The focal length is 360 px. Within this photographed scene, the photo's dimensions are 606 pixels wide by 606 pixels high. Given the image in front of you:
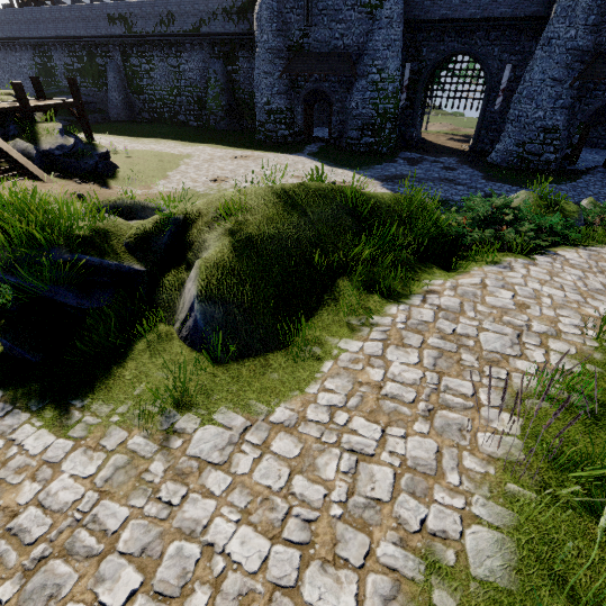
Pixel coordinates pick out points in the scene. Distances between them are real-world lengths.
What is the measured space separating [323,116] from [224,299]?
37.4 meters

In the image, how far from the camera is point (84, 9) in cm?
3576

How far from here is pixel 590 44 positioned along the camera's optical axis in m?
21.2

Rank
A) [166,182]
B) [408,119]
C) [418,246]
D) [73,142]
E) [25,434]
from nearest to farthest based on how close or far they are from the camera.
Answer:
[25,434] → [418,246] → [73,142] → [166,182] → [408,119]

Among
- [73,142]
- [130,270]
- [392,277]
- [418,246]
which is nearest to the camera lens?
[130,270]

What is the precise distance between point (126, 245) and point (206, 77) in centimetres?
3623

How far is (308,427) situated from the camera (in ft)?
13.1

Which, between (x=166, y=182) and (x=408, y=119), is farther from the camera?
(x=408, y=119)

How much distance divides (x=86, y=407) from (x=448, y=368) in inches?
180

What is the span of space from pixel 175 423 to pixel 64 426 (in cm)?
134

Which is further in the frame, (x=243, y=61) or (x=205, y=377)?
(x=243, y=61)

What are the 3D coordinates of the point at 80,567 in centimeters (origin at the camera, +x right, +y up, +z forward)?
(-185, -220, 297)

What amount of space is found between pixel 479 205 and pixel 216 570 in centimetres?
901

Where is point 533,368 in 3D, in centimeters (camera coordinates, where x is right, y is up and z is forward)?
(289, -82, 456)

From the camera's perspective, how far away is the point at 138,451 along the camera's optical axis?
386 centimetres

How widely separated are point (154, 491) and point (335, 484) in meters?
1.76

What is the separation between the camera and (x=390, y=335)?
5.11 metres

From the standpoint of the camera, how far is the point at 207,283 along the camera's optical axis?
525 centimetres

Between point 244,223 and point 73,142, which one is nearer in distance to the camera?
point 244,223

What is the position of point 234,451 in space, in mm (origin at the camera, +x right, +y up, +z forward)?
(-728, -1571, 3801)

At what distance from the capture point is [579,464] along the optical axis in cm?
335

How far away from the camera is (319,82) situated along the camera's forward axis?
28.3 m

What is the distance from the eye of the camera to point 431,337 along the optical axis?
5.05 meters
